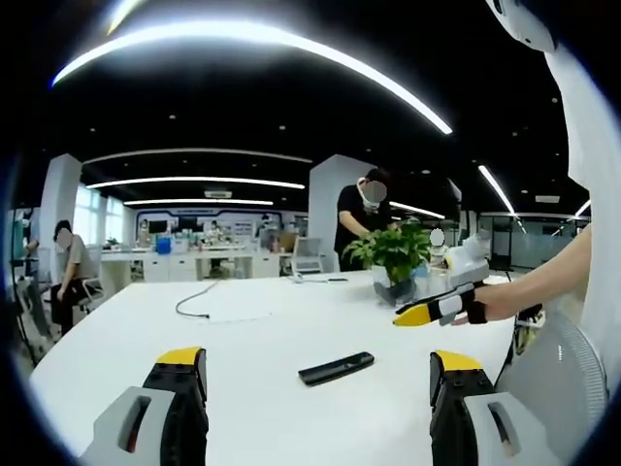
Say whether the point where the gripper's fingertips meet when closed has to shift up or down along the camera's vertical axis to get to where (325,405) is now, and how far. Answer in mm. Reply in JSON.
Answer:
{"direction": "down", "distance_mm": 176}

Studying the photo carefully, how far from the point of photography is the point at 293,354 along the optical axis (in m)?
0.386

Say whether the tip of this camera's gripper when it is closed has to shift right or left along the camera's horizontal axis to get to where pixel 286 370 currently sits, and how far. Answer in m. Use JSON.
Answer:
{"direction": "left", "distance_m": 0.061}

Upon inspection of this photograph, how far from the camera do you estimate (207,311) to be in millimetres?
576

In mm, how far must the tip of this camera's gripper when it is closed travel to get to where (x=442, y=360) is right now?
80

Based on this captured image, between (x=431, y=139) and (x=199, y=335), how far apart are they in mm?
3340

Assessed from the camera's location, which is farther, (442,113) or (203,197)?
(203,197)

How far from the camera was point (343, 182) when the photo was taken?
3.300 m

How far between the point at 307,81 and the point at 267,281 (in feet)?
6.484

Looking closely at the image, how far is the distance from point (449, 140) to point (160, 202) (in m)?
6.051

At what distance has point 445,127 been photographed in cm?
186.0

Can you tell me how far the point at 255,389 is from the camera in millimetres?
264

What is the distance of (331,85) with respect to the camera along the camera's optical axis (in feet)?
5.389

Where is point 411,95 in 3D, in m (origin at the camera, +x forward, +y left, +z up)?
(1.466, -0.909, 1.565)

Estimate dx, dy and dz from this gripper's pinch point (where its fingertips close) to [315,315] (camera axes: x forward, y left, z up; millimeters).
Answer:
(501, 15, -149)

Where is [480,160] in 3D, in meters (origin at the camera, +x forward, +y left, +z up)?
(2.387, -2.647, 1.509)

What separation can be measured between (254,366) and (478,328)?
58.6 centimetres

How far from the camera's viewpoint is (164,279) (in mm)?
1909

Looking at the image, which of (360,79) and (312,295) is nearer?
(312,295)

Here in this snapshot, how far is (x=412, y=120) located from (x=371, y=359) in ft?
9.156

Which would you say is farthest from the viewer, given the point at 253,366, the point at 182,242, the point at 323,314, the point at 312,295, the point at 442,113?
the point at 182,242

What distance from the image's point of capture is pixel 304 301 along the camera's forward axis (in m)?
0.755

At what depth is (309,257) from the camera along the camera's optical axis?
2.906 meters

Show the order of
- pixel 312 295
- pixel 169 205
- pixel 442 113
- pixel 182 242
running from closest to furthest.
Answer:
pixel 312 295, pixel 442 113, pixel 182 242, pixel 169 205

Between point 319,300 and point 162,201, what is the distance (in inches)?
200.64

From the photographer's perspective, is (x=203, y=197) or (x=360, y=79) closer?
(x=360, y=79)

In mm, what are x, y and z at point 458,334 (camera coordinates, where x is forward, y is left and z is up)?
(424, -364, -220)
